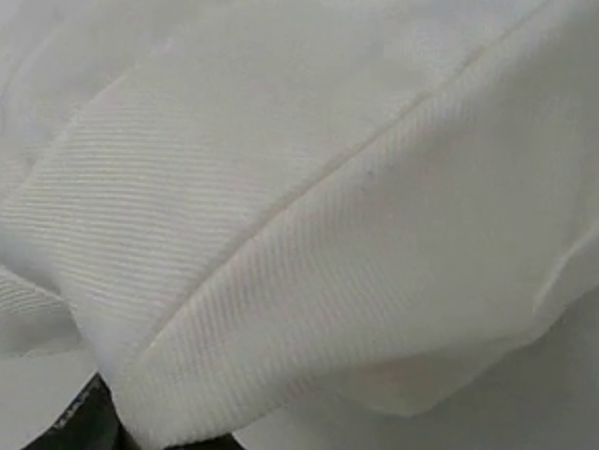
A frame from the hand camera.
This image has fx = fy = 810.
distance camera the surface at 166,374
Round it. Approximately 0.11 m.
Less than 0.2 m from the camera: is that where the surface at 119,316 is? yes
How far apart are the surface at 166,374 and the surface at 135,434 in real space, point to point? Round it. Close to 0.01 m.
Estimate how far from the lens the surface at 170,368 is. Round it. 0.11 m, roughly.
